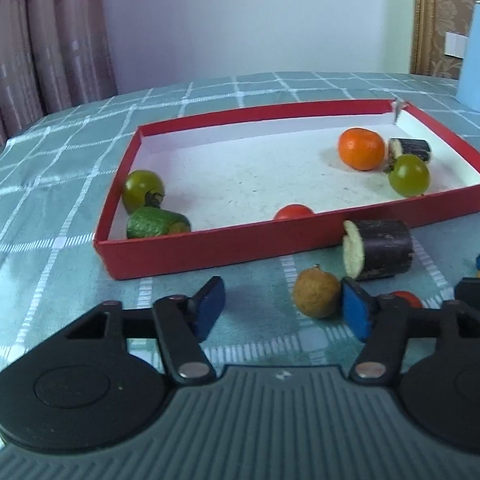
Given the green fruit @ (x=409, y=177) and the brown round fruit @ (x=316, y=289), return the one farther from the camera.
the green fruit

How far does the camera sit from the orange @ (x=362, y=148)? Round it. Don't use digits.
twenty-six centimetres

Kindly provide the distance between the brown round fruit @ (x=316, y=289) and the red-rimmed tray @ (x=229, y=169). Round it. Don't use digits.
seventeen centimetres

